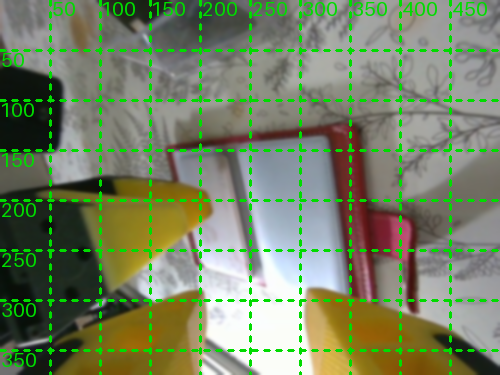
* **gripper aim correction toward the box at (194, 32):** left: 3.0 cm, then up: 7.8 cm
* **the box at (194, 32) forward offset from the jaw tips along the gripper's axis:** 10.5 cm
